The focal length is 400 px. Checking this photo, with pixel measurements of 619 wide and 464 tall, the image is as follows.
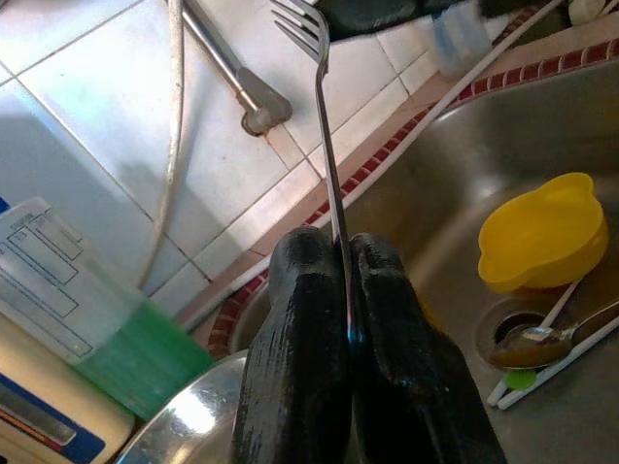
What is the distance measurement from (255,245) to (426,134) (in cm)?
24.6

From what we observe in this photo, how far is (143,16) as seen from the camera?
413mm

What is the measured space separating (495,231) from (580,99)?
150mm

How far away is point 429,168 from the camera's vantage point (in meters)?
0.475

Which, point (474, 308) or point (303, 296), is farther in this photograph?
point (474, 308)

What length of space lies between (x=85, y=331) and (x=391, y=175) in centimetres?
34.2

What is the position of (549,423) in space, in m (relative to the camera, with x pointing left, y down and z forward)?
(-0.178, 0.142, 0.285)

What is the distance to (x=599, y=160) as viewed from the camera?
398mm

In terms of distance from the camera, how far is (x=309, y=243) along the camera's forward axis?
0.088 meters

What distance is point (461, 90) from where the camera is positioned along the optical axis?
0.468 meters

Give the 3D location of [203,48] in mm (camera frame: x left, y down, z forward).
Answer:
(114, -199, 420)

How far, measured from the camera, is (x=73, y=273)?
0.233 meters

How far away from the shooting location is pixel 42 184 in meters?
0.383

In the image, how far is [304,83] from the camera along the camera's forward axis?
503 mm

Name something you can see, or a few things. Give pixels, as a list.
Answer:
- thin polished metal fork (327, 144)

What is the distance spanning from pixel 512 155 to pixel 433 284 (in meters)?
0.183

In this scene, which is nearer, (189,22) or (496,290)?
(496,290)

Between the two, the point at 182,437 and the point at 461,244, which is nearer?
the point at 182,437
